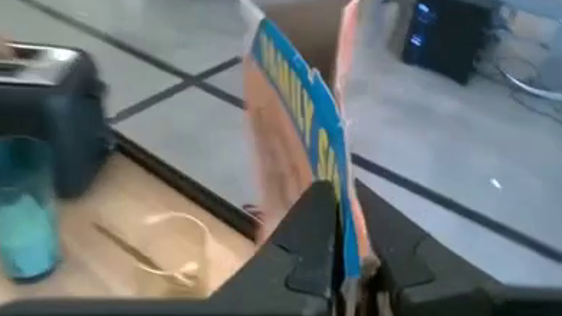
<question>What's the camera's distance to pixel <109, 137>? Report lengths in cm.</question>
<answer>Roughly 69.5 centimeters.</answer>
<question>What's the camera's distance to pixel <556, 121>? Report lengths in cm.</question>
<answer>Roughly 261.4 centimeters.</answer>
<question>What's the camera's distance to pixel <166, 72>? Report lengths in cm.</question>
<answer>Roughly 274.9 centimeters.</answer>
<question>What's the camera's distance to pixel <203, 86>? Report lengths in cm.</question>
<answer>Roughly 265.9 centimeters.</answer>
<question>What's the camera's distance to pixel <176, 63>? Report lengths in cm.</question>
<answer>Roughly 284.0 centimeters.</answer>
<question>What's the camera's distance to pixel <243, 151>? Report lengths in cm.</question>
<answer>Roughly 220.4 centimeters.</answer>
